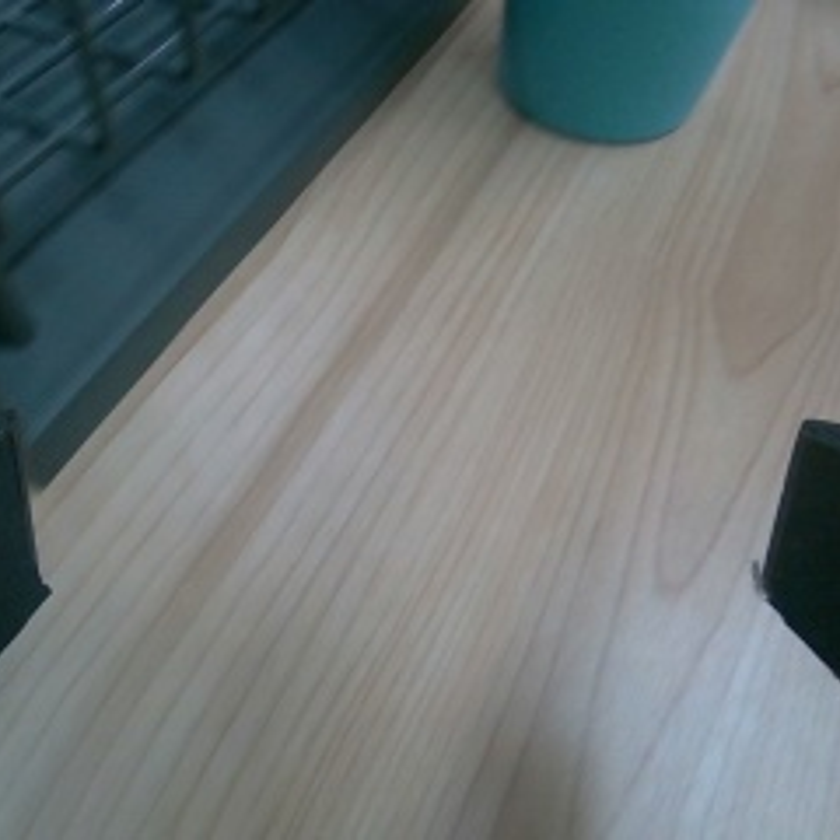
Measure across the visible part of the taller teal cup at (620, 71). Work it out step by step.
Physical span ≈ 5.5 cm
Edges: (502, 71), (712, 71)
Span in the image = 712 - 502 = 210 px
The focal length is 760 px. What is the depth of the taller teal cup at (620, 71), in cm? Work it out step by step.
Distance = focal length · physical span / span in the image = 760 · 5.5 / 210 = 19.9 cm
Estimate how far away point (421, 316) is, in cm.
18.0
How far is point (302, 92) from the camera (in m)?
0.200
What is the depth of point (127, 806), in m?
0.121
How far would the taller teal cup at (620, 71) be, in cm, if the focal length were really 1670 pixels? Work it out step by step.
Distance = focal length · physical span / span in the image = 1670 · 5.5 / 210 = 43.7 cm
